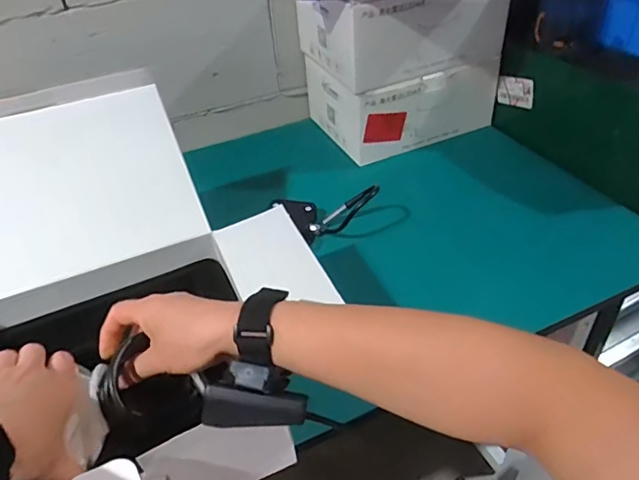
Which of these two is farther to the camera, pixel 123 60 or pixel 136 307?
pixel 123 60

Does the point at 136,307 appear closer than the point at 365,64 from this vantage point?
Yes

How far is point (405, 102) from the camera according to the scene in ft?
2.642

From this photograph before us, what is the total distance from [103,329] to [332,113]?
0.569 m

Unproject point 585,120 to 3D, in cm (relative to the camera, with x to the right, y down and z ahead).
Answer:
(39.8, -17.9, 76.6)

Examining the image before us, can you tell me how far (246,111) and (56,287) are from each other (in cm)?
53.1

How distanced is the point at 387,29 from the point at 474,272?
0.494 metres

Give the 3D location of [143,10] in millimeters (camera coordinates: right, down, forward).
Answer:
(-263, -342, 764)

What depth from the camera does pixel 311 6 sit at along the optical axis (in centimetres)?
77.8

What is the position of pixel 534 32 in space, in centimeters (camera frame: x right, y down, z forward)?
(33.7, -32.6, 80.4)

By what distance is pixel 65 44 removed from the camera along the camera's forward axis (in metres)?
0.759

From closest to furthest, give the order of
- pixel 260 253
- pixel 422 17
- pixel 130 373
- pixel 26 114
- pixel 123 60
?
pixel 130 373 → pixel 260 253 → pixel 26 114 → pixel 422 17 → pixel 123 60

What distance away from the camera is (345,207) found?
2.308ft

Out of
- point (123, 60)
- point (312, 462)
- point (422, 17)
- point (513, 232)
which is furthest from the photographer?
point (312, 462)

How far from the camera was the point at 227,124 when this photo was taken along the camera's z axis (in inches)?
37.04

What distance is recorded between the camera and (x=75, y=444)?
1.251 ft

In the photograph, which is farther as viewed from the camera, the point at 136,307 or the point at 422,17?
the point at 422,17

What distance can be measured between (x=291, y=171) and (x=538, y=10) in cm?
47.4

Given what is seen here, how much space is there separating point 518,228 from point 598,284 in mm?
149

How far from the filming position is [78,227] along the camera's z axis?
53.8 cm

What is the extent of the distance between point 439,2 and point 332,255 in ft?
1.245

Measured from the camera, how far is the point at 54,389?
0.380 meters

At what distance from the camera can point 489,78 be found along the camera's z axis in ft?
2.797
